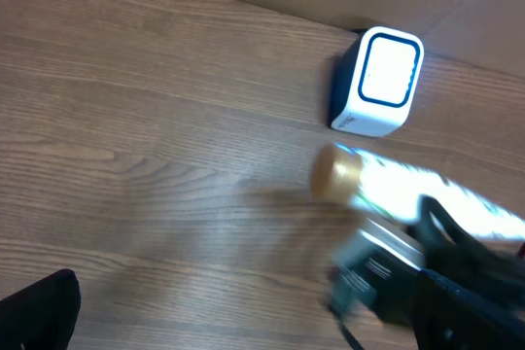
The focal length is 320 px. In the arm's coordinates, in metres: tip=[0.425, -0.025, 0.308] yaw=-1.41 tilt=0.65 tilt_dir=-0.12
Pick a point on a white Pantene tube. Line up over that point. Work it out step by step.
White Pantene tube: pixel (379, 185)
Going straight down, the gripper lands at: (187, 241)
Offset right in the image ~ 0.151 m
Offset up in the image ~ 0.055 m
Image right, in the arm's axes = (cos(yaw), sin(yaw)) = (cos(-1.41), sin(-1.41)) = (0.160, -0.987)
Image up, in the arm's axes = (-sin(yaw), cos(yaw)) = (0.987, 0.160)
Move = offset right * image right + offset up * image up = 0.151 * (0.160, -0.987) + 0.055 * (0.987, 0.160) = (0.078, -0.140) m
Target = tip + move = (0.425, -0.025) + (0.078, -0.140) = (0.503, -0.165) m
Distance to move = sqrt(0.078**2 + (-0.140)**2) = 0.160 m
Lined up before moving (within 0.02 m)? 0.160 >= 0.02, so no
